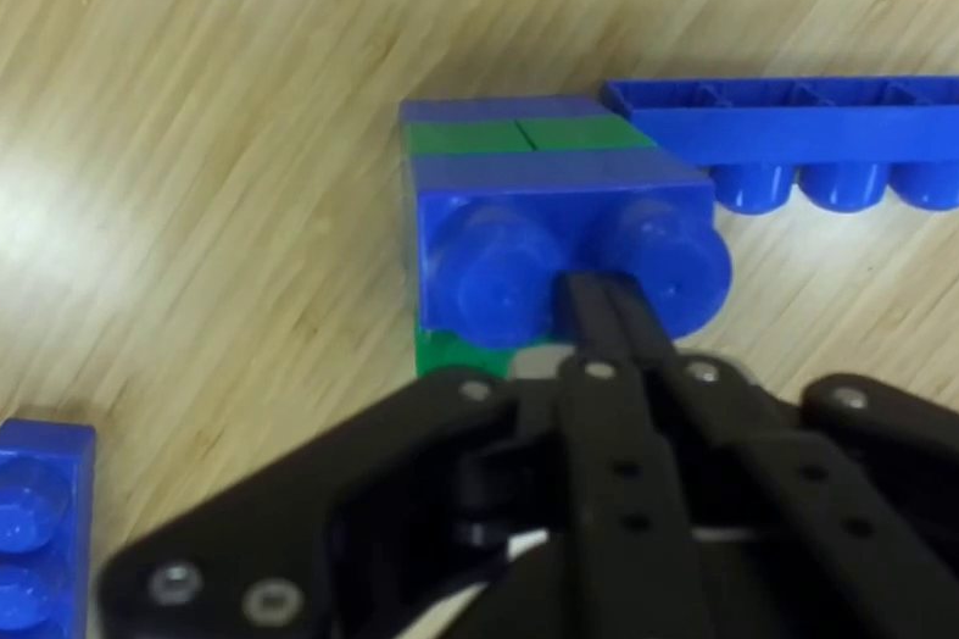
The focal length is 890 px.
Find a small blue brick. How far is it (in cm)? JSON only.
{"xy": [516, 106], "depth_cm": 27.2}
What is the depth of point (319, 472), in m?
0.102
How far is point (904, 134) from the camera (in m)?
0.272
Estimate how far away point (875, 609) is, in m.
0.075
